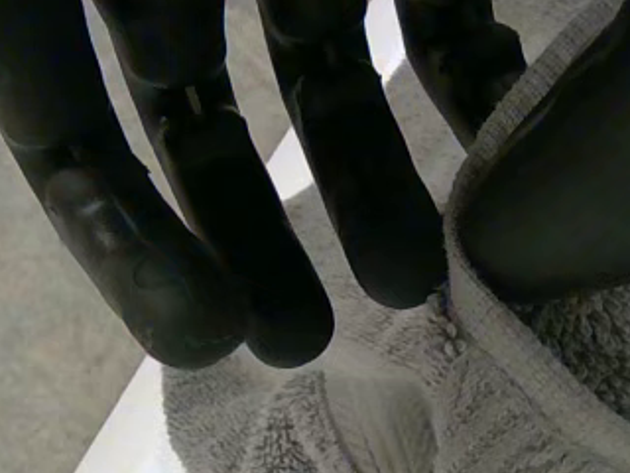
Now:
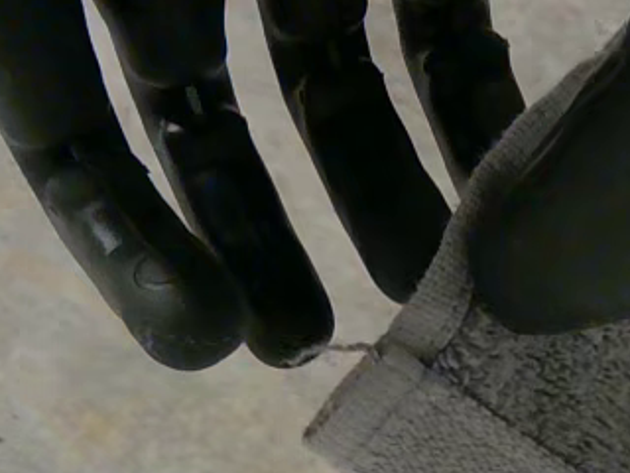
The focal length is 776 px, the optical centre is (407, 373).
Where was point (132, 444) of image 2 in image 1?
out of view
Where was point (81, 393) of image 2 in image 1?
out of view
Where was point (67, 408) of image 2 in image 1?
out of view
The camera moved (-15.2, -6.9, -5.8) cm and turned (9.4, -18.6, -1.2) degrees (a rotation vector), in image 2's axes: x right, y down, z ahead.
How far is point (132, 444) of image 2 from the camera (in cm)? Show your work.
Same point in image 1: out of view, so can't triangulate
Depth ≈ 64.9 cm
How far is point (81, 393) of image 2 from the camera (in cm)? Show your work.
Same point in image 1: out of view, so can't triangulate
Depth ≈ 64.1 cm
